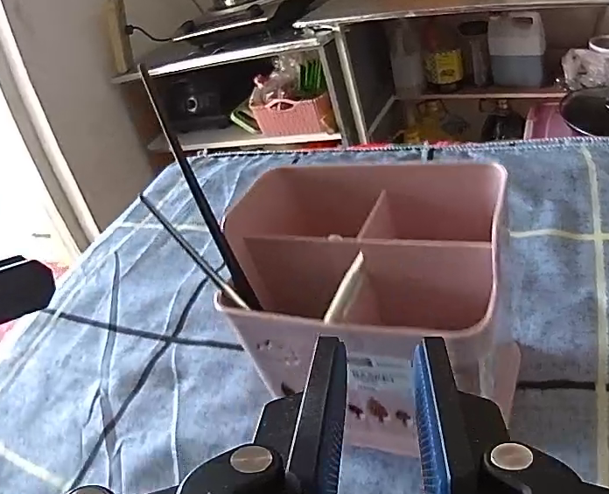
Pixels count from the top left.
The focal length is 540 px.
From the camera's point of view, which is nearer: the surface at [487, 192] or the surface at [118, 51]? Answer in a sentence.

Of the surface at [487, 192] and the surface at [118, 51], the shallower in depth is the surface at [487, 192].

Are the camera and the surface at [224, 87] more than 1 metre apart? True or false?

True

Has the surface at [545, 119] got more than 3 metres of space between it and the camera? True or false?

False

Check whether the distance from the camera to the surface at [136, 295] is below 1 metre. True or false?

True

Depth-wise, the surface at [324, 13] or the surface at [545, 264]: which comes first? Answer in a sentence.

Of the surface at [545, 264] and the surface at [324, 13], the one nearer the lens is the surface at [545, 264].

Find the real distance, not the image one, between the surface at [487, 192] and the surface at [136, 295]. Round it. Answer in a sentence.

Measured point to point, the surface at [487, 192] and the surface at [136, 295] are 0.4 metres apart.

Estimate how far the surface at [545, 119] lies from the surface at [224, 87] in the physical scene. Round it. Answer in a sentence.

In the real scene, the surface at [224, 87] and the surface at [545, 119] are separated by 0.9 metres, point to point.

